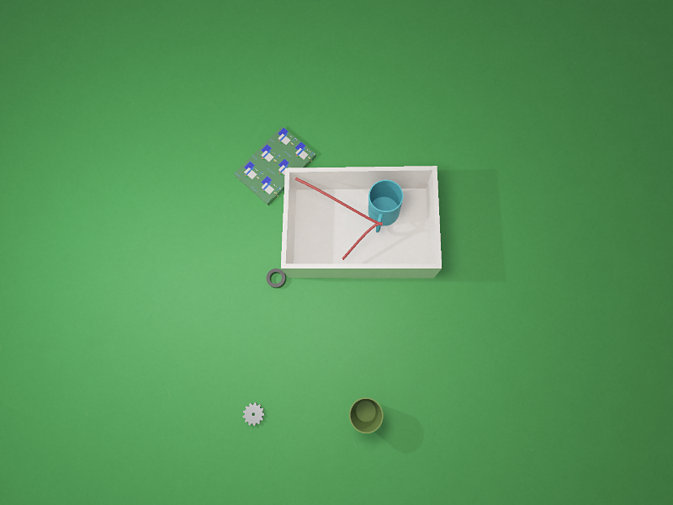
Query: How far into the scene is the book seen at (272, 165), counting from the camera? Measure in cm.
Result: 120.8 cm
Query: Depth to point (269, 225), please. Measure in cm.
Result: 118.5 cm
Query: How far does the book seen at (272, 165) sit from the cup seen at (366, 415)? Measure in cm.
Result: 70.6 cm
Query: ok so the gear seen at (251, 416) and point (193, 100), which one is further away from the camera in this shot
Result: point (193, 100)
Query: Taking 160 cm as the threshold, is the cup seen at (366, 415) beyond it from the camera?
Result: no
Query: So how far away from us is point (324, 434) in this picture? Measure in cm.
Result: 104.7 cm
